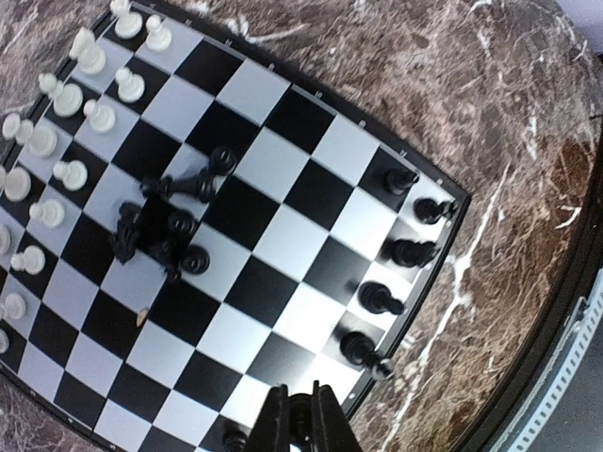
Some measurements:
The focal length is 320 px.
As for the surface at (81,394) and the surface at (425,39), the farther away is the surface at (425,39).
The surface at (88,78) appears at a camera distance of 16 centimeters.
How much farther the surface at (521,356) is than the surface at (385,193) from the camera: 4 centimeters.
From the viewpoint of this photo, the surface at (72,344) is 15 centimeters away.
